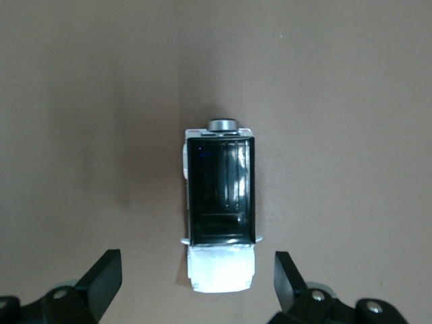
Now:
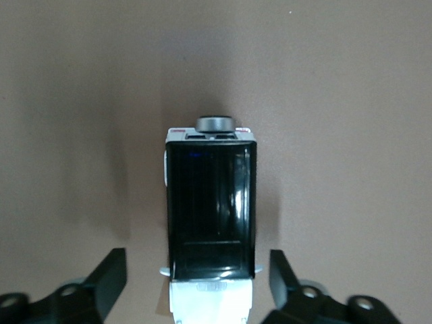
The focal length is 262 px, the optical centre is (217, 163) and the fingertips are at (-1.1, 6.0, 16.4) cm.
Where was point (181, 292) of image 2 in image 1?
[198, 256]
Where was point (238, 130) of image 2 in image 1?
[241, 130]
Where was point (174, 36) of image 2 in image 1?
[189, 57]
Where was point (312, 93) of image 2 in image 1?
[301, 100]
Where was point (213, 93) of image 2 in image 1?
[220, 101]
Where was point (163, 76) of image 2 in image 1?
[180, 88]
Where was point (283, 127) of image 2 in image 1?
[277, 127]
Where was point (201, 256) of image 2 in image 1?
[213, 225]
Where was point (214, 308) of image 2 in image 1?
[224, 270]
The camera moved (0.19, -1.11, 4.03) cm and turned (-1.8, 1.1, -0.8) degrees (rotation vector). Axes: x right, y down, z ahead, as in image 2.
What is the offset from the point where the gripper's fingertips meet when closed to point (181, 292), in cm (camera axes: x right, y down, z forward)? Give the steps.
Match in image 1: (198, 256)
Lens distortion: small
Corrected for the turn = (198, 256) rotated by (1.8, -1.1, 0.8) degrees = (192, 247)
Shift in y = 247 - 292 = -45 px
Pixels from centre = 247 - 163 = 84 px
Depth = (focal length * move down - pixels from centre * move ahead) / shift = (262 * (-1.11) - 84 * 4.03) / (-45) = (-290.82 - 338.52) / (-45) = -629.34 / (-45) = 14.0 cm
Right of the camera = (x - centre x) * depth / focal length = (181 - 217) * 14.0 / 262 = -1.9 cm
Down from the camera = (y - centre y) * depth / focal length = (292 - 163) * 14.0 / 262 = 6.9 cm
From the fingertips = (right, down, depth) - fingertips = (-1.9, 6.9, 14.0) - (-1.1, 6.0, 16.4) = (-0.8, 0.9, -2.4) cm
Between the fingers? yes
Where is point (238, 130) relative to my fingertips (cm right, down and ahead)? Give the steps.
Match in image 1: (241, 130)
Lens distortion: small
Corrected for the turn = (241, 130) rotated by (1.8, -1.1, 0.8) degrees = (237, 122)
Shift in y = 122 - 130 = -8 px, too small to triangulate
Depth by eye ~ 16.5 cm
Right of the camera = (x - centre x) * depth / focal length = (238 - 217) * 16.5 / 262 = 1.3 cm
Down from the camera = (y - centre y) * depth / focal length = (130 - 163) * 16.5 / 262 = -2.1 cm
From the fingertips = (right, down, depth) - fingertips = (1.3, -2.1, 16.5) - (-1.1, 6.0, 16.4) = (2.4, -8.1, 0.1) cm
Between the fingers? no
